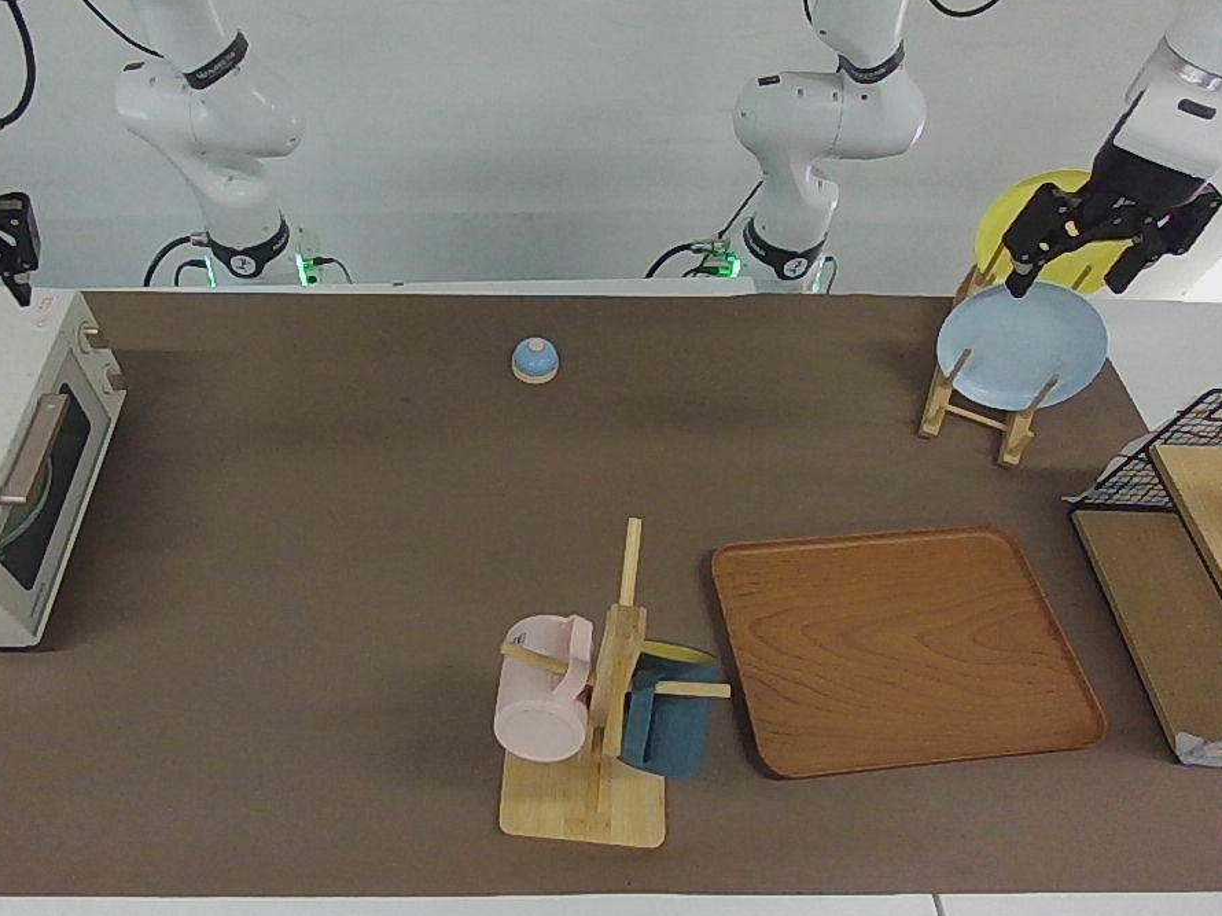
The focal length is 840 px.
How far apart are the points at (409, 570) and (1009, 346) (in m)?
0.799
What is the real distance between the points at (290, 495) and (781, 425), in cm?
63.9
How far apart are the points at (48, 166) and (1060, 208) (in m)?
1.800
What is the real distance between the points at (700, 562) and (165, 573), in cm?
62.2
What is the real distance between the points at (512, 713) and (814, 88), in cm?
89.9
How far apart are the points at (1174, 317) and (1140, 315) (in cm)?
5.4
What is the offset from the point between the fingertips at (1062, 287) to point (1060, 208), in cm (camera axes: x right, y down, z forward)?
-6.1, -4.2, -9.2
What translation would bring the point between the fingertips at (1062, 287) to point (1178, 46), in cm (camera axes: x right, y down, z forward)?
-4.0, -12.3, -18.1
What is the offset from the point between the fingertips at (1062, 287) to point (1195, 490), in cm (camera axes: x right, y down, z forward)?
22.7, 18.3, 13.7
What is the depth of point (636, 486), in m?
1.054
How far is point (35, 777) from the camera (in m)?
0.840
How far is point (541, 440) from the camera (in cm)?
109.6
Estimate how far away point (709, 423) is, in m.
1.113
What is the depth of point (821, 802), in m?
0.839
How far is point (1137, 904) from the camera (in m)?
0.793
